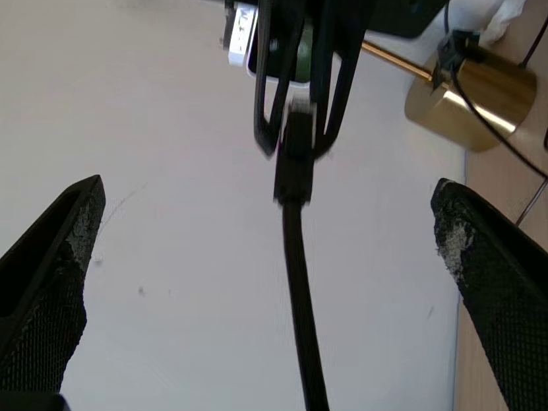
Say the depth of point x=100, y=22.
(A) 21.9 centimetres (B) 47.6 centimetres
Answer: B
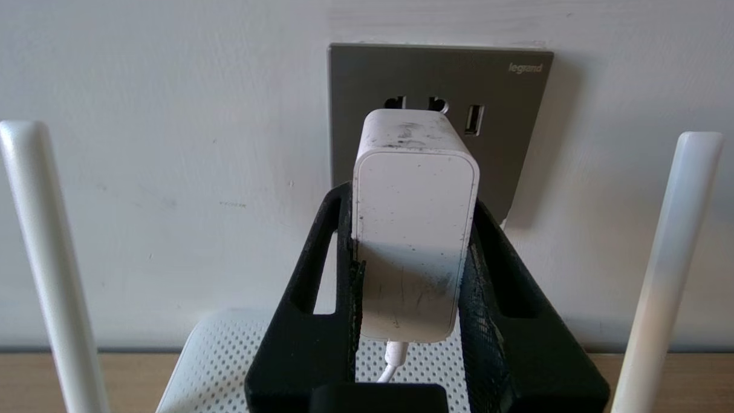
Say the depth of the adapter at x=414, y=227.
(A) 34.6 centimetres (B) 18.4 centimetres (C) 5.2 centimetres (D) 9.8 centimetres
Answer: D
